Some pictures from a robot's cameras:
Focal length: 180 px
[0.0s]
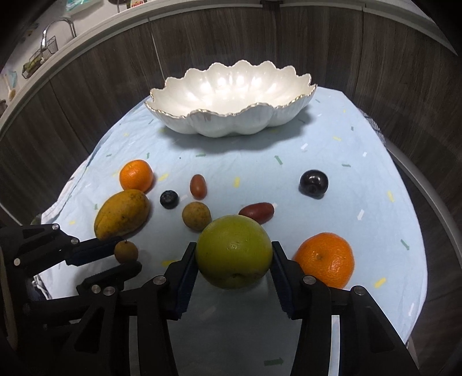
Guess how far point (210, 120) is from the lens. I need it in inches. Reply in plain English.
7.1 inches, roughly.

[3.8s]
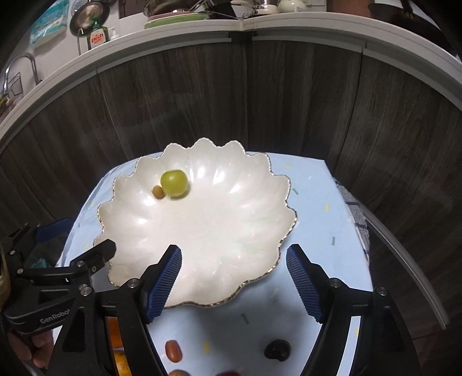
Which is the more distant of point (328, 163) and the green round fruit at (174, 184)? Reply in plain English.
Point (328, 163) is more distant.

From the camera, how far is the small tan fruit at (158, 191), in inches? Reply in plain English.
The depth is 11.7 inches.

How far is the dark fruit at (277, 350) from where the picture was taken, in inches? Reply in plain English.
Roughly 5.2 inches.

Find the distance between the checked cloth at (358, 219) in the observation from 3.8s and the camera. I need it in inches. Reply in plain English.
10.0 inches.

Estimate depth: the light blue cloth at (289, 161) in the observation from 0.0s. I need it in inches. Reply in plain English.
It's 8.0 inches away.

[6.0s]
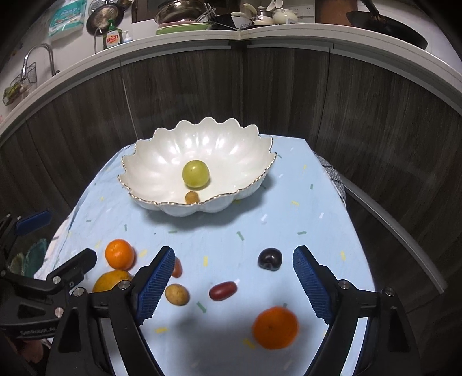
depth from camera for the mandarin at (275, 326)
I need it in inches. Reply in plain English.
5.1 inches.

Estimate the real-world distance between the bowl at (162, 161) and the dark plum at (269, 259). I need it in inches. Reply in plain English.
I get 11.9 inches.

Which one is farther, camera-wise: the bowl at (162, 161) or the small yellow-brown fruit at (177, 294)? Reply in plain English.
That would be the bowl.

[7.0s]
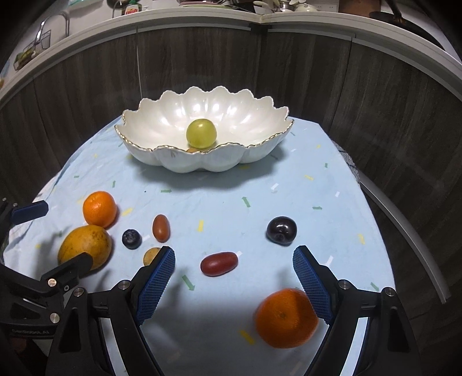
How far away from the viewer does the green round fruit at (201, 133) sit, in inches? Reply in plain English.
Around 9.7 inches.

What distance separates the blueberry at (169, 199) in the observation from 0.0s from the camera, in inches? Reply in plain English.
The camera is 7.0 inches from the blueberry at (169, 199) in the observation from 0.0s.

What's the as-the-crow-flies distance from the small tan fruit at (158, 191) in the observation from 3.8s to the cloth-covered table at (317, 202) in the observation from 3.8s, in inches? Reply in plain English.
11.0 inches or so.

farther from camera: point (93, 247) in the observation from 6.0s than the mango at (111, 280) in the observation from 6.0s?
yep

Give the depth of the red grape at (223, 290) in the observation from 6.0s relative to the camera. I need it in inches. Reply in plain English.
That's 7.0 inches.

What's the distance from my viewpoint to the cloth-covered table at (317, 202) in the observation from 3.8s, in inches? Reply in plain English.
About 11.2 inches from the camera.

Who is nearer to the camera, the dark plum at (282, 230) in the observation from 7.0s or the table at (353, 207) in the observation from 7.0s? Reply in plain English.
The dark plum is closer.

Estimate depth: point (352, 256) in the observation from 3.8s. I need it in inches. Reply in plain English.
Around 8.2 inches.

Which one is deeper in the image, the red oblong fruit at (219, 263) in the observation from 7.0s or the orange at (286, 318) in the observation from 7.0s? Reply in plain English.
The red oblong fruit sits farther back.

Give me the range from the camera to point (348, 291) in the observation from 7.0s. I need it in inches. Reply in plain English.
Somewhere near 2.4 inches.

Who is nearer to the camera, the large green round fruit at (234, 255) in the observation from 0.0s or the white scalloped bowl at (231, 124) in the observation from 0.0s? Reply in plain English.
The nearer one is the large green round fruit.

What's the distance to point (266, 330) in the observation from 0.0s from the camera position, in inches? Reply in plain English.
Around 4.1 inches.

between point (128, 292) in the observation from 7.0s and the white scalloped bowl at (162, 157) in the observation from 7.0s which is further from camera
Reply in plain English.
My answer is the white scalloped bowl at (162, 157) in the observation from 7.0s.

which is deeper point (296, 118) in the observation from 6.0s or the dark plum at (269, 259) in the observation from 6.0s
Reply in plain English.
Point (296, 118) in the observation from 6.0s lies farther out.

